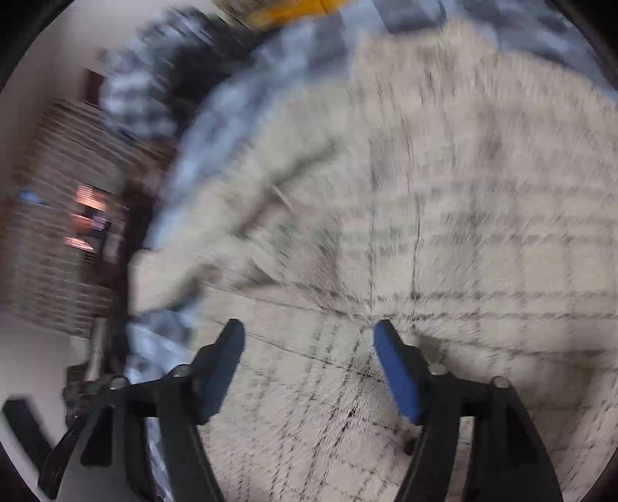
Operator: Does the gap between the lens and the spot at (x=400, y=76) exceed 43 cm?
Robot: no
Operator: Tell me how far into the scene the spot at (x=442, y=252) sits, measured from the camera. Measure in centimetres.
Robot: 12.9 cm
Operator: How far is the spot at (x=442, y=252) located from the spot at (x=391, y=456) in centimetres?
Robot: 13.1 cm
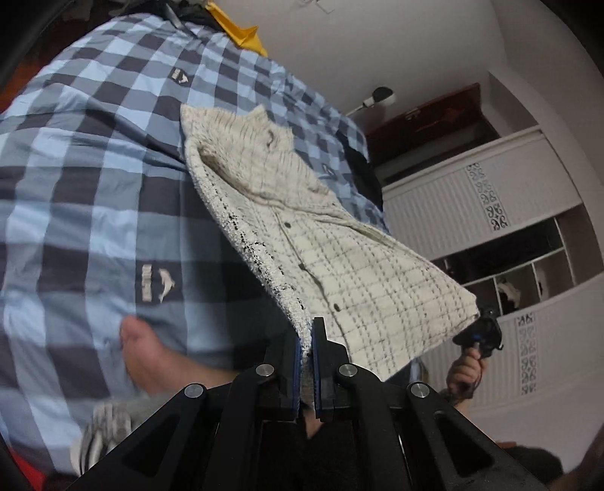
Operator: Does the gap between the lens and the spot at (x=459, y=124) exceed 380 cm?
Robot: no
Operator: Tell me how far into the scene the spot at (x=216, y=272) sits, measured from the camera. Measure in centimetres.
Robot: 35.1 cm
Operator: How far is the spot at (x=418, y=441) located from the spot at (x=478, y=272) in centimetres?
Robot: 223.4 cm
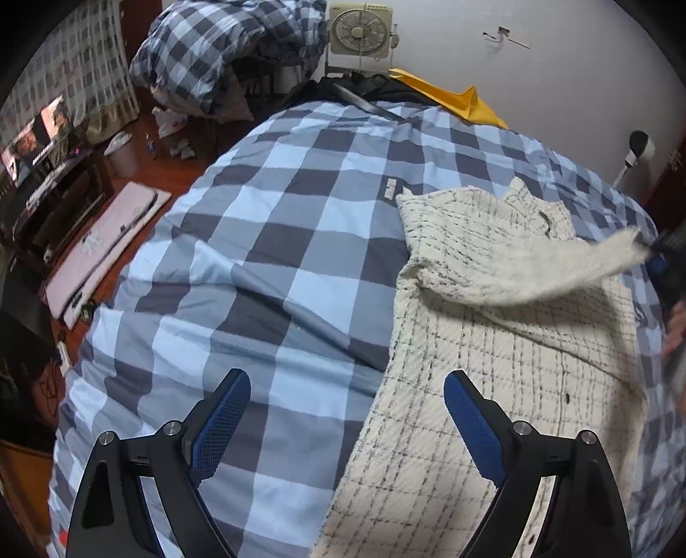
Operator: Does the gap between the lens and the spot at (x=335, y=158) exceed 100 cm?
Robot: no
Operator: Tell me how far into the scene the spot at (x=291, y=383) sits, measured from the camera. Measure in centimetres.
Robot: 25.4 cm
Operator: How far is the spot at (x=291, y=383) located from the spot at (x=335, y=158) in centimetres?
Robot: 40.7 cm
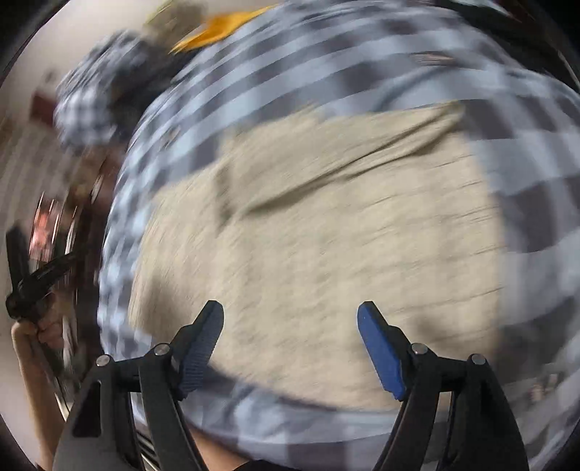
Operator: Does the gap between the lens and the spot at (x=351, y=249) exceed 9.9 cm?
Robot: yes
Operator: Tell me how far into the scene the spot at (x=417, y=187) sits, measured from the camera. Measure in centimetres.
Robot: 19.1 cm
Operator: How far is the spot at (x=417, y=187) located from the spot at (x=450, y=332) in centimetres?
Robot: 14.6 cm
